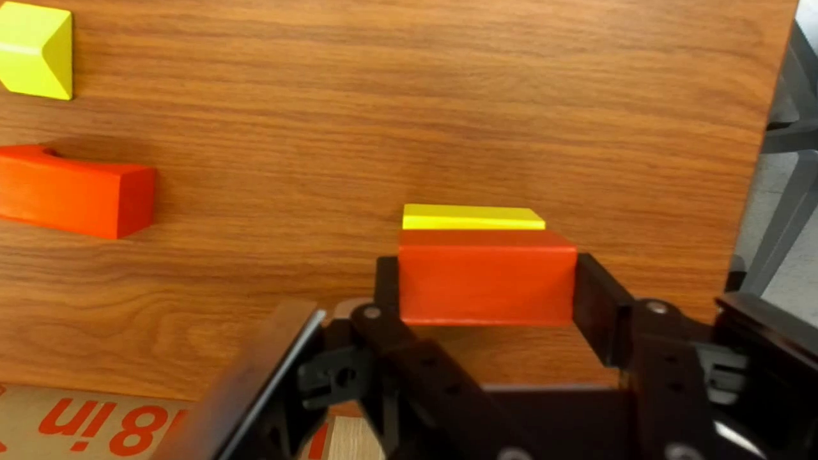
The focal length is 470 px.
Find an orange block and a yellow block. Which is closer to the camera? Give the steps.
Orange block: pixel (487, 278), depth ≈ 16.0 cm
Yellow block: pixel (473, 218), depth ≈ 20.0 cm
Compare the depths: 16.0 < 20.0
Closer: orange block
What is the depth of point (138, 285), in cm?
24.3
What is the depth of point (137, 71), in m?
0.218
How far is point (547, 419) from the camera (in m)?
0.089
